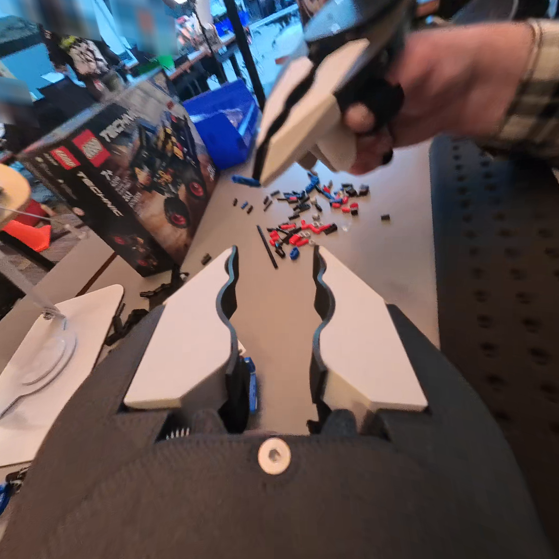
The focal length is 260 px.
> Is the point at (379, 163) or the long thin black rod located at (267, 246) the nearer one? Answer in a sentence.
Of the point at (379, 163) and the long thin black rod located at (267, 246), the lower depth value goes to the point at (379, 163).
> What's the depth to the point at (6, 468)? (in m) Answer in a sentence.
Looking through the camera, the point at (6, 468) is about 0.259 meters away.
> depth of the blue pin located at (244, 180)
(in m) Answer in a sentence.
The distance between the lens and the blue pin located at (244, 180) is 0.168 meters.
> Find the distance between the point at (356, 378) and the camera. (in m) Answer in a sentence.
The point at (356, 378) lies at roughly 0.068 meters from the camera.
> What is the distance between the camera and the point at (312, 192)? (in m) Tell me briefly.
The scene depth at the point at (312, 192) is 0.382 meters.
> How far is the point at (485, 157) from where the picture was taken? (in m) Answer in a sentence.
The point at (485, 157) has a depth from the camera of 0.278 meters.
> Work out how far the point at (103, 413) is from the camera's viewpoint. (in m) Answer in a sentence.
The distance between the lens and the point at (103, 413) is 0.060 meters.
> Depth estimate for the point at (542, 130), please. (in m) Answer in a sentence.
The image puts the point at (542, 130) at a depth of 0.206 meters.
